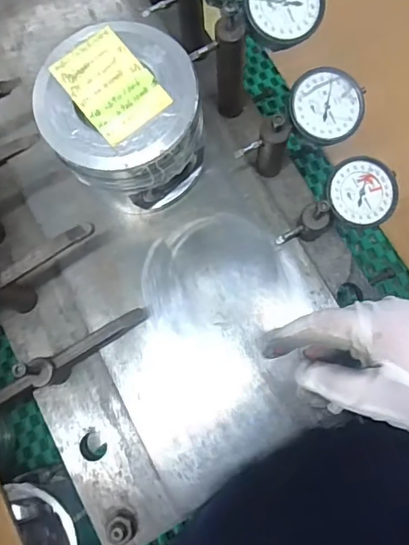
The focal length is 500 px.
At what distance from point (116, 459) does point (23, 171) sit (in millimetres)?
253

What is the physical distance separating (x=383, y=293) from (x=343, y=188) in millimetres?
209

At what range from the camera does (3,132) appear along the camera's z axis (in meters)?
0.441

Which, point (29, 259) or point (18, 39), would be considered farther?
point (18, 39)

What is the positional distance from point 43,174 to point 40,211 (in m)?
0.034

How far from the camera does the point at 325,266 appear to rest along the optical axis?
416mm

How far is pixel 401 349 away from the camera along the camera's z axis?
0.878 feet

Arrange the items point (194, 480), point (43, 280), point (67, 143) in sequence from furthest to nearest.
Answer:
point (43, 280) > point (194, 480) > point (67, 143)

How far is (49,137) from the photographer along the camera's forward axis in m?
0.328

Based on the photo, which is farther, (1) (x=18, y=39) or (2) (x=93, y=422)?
(1) (x=18, y=39)

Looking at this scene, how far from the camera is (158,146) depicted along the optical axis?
322mm

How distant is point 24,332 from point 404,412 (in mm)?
296

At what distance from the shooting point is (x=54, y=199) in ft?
1.423

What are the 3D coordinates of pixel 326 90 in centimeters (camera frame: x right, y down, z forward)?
(8.9, -13.3, 35.5)

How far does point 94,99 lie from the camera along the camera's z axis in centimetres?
33.3

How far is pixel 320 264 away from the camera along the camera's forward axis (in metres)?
0.415

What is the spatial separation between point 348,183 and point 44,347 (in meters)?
0.276

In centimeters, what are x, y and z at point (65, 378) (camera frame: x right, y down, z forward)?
(-11.2, 8.4, 41.0)

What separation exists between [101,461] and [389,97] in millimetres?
531

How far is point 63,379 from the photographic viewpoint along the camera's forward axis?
1.345 feet

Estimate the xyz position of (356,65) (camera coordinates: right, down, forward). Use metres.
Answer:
(0.203, -0.277, 0.649)

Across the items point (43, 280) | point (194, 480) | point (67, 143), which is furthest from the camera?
point (43, 280)
